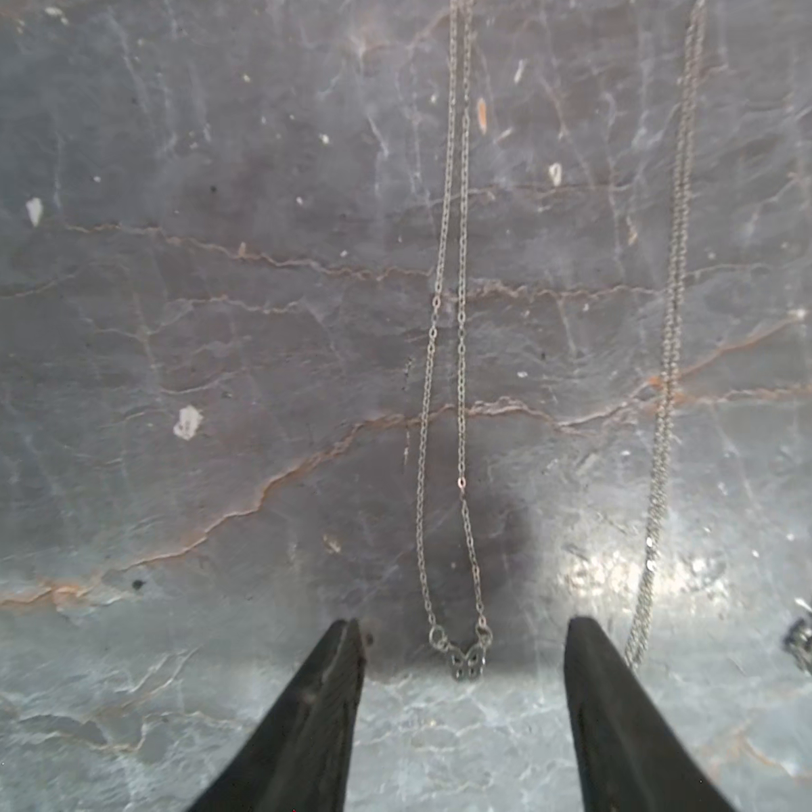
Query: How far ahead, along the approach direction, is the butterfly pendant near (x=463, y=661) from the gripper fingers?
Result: about 0.014 metres
